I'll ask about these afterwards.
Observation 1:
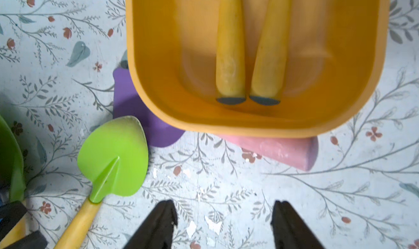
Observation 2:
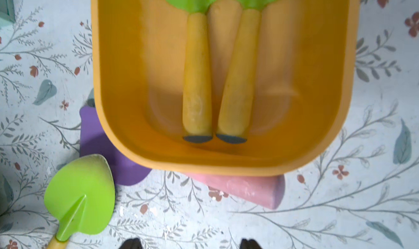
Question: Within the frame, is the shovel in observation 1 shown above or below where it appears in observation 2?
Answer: above

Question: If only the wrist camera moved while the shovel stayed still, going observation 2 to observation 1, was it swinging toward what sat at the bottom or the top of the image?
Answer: the bottom

